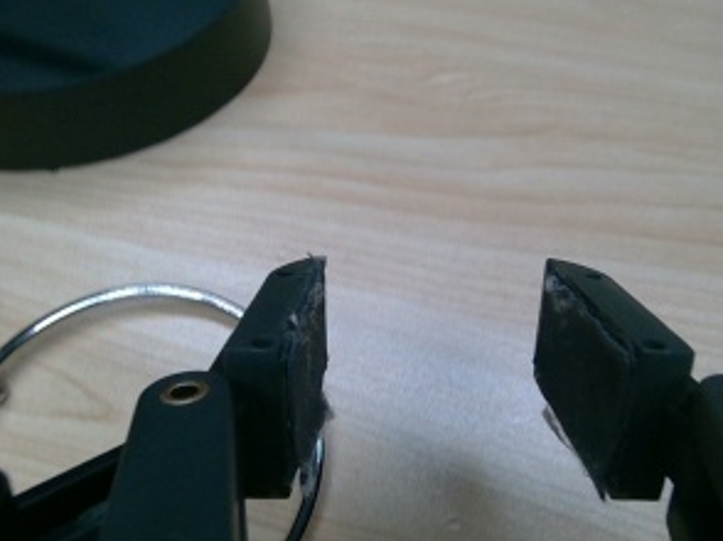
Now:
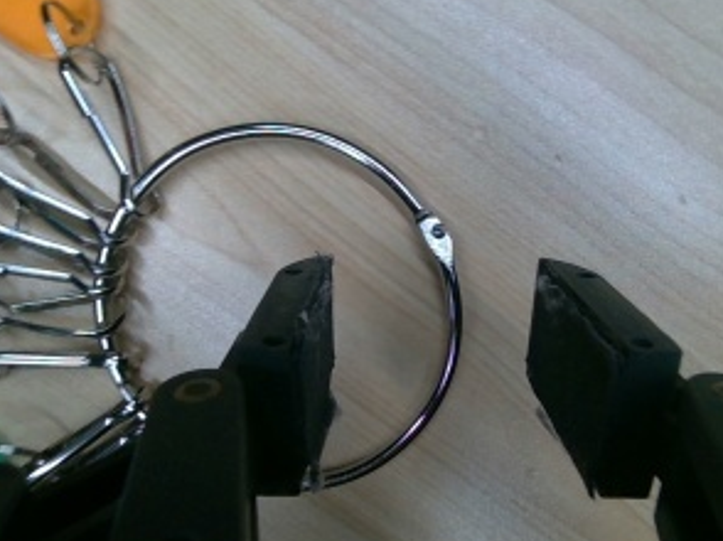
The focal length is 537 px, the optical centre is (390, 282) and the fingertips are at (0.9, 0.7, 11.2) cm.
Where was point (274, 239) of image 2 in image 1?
[127, 389]
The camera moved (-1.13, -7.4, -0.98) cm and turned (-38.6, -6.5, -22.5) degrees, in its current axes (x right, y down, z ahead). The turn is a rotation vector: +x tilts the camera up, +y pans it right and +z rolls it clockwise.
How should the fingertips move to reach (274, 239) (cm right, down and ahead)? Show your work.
Same point in image 1: (127, 389)
Lens distortion: small
With the camera's turn undone = (127, 389) rotated by (38.6, 6.5, 22.5) degrees = (218, -100)
Parallax in y = -100 - 239 = -339 px
Pixels from centre = -100 - 282 = -382 px
Depth = (focal length * move down - pixels from centre * move ahead) / parallax = (537 * (-7.4) - (-382) * (-0.98)) / (-339) = (-3973.8 - 374.36) / (-339) = -4348.16 / (-339) = 12.8 cm
Right of the camera = (x - centre x) * depth / focal length = (274 - 390) * 12.8 / 537 = -2.8 cm
Down from the camera = (y - centre y) * depth / focal length = (239 - 282) * 12.8 / 537 = -1.0 cm
Offset = (right, down, depth) - fingertips = (-2.8, -1.0, 12.8) - (0.9, 0.7, 11.2) = (-3.7, -1.7, 1.6) cm
Between the fingers? no
